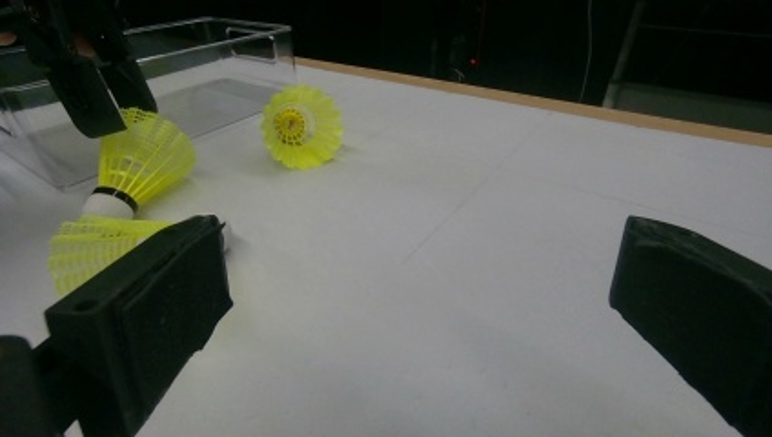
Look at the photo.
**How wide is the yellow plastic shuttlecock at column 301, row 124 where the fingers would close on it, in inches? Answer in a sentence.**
Width-wise, the yellow plastic shuttlecock at column 301, row 124 comes in at 2.3 inches.

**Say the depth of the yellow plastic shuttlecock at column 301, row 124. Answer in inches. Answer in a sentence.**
The yellow plastic shuttlecock at column 301, row 124 sits 13.0 inches from the camera.

